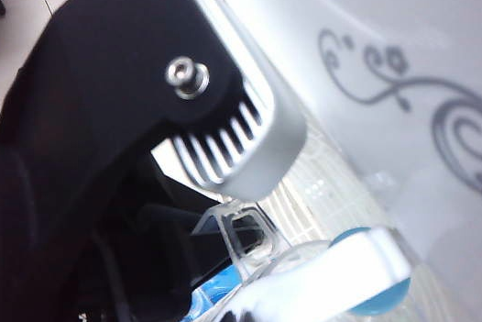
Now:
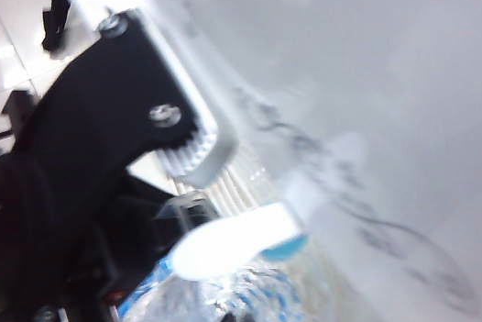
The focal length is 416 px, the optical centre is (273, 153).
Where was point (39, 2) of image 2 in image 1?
hidden
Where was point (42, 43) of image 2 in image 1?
hidden
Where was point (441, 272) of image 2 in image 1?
out of view
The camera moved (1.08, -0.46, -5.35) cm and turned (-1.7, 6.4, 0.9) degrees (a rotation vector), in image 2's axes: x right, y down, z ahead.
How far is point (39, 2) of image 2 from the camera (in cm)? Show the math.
Same point in image 1: hidden, so can't triangulate
Estimated depth ≈ 110.2 cm
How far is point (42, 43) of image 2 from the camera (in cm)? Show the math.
Same point in image 1: hidden, so can't triangulate
Estimated depth ≈ 109.1 cm
